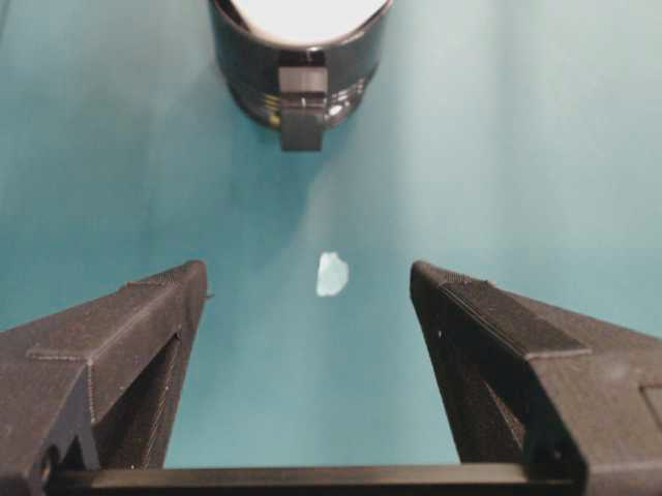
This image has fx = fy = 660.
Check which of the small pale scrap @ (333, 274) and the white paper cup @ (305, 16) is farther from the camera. The small pale scrap
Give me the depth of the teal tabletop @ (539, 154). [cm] 28.7 cm
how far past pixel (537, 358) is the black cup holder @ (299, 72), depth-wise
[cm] 12.2 cm
